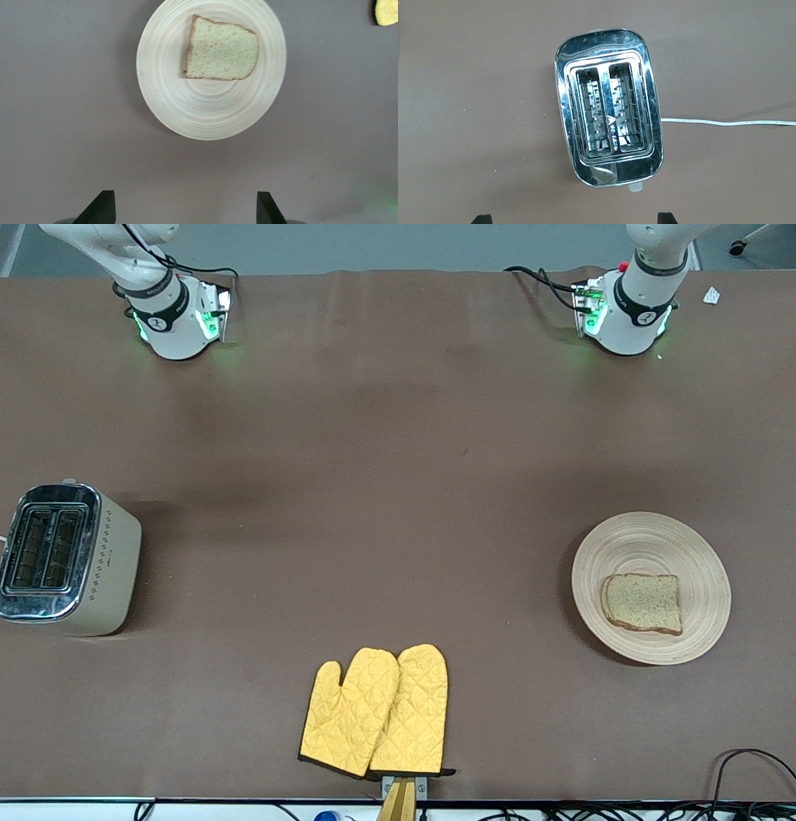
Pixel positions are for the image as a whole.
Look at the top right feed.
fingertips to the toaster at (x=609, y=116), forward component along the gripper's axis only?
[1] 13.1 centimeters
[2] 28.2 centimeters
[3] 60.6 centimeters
[2]

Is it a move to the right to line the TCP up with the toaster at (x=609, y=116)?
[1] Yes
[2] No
[1]

